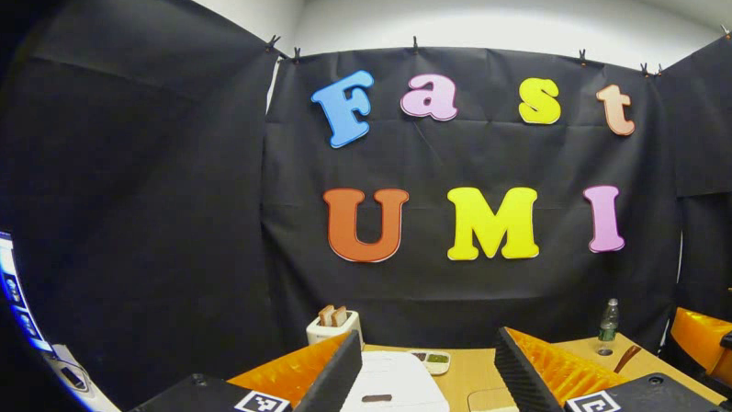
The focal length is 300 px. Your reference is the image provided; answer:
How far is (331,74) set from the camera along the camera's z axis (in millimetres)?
1126

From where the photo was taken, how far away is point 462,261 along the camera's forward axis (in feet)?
3.114

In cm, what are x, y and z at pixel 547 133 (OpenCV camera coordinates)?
(64.6, -30.7, 88.5)

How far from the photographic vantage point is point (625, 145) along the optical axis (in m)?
0.747

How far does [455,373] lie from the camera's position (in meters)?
0.650

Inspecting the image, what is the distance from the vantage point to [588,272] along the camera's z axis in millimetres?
785

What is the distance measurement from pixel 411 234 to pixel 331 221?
0.976ft

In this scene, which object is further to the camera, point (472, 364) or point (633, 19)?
point (633, 19)

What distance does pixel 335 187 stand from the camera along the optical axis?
1.081 m

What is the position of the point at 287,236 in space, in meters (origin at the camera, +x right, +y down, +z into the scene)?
(-0.301, 0.128, 1.072)

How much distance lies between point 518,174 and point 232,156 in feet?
3.376

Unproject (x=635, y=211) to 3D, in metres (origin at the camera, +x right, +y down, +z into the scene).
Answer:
(0.952, 0.026, 0.723)

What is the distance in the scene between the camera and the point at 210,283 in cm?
86.2

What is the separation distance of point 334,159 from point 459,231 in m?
0.548

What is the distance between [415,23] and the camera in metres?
1.236

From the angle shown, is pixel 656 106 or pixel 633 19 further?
pixel 633 19

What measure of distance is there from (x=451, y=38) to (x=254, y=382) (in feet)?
4.623

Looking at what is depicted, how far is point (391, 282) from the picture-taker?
0.994 meters

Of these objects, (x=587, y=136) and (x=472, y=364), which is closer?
(x=472, y=364)

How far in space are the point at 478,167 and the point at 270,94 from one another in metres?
0.939

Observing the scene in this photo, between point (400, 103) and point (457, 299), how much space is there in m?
0.843
